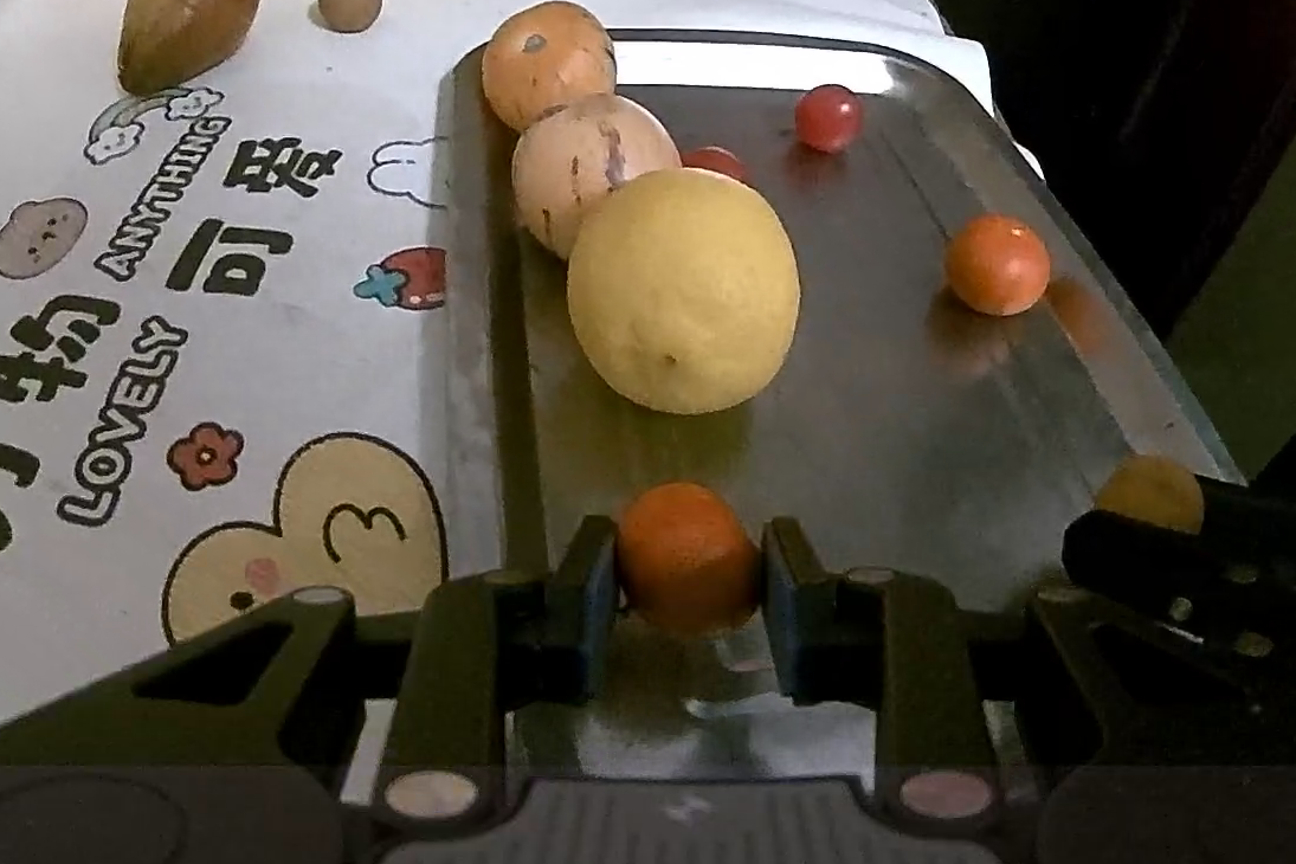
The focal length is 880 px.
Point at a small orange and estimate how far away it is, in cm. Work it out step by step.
Position in the image: (688, 555)
Opposite edges: (664, 483), (712, 634)
Size in pixels = √((712 - 664)² + (634 - 483)²) = 158 px
Physical size ≈ 2.7 cm
Depth = focal length × physical size / size in pixels = 880 × 2.7 / 158 = 15.0 cm
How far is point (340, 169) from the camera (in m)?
0.268
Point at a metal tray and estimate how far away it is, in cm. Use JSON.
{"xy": [492, 336], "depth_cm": 21.3}
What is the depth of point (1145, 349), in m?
0.245
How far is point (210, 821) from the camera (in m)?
0.049
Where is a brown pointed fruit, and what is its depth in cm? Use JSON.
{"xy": [191, 5], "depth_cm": 26.8}
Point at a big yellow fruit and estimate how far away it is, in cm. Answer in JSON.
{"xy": [682, 289], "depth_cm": 18.6}
